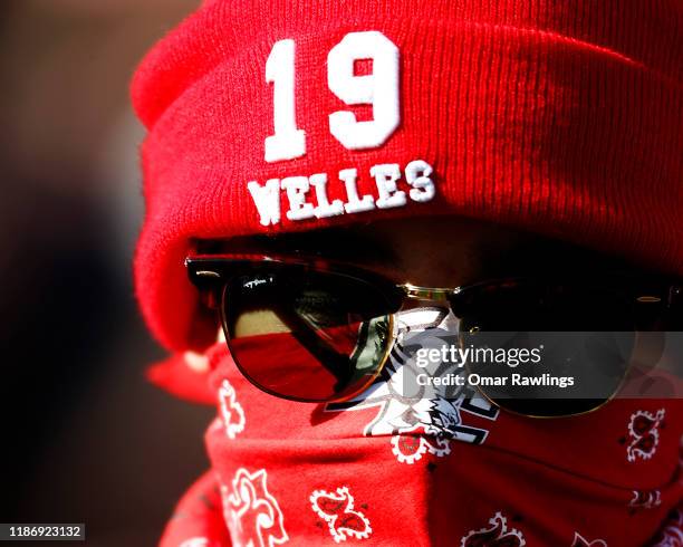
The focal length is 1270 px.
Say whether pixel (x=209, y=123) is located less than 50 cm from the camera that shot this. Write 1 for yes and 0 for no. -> 1
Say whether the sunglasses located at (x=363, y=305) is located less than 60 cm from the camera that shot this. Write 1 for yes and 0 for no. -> 1
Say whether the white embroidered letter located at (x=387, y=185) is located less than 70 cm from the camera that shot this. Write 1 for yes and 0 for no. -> 1
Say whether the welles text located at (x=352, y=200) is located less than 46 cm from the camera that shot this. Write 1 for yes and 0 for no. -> 1
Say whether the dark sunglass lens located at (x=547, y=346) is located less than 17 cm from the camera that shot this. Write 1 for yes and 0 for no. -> 0
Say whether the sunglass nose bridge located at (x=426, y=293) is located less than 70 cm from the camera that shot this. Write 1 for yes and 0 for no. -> 1
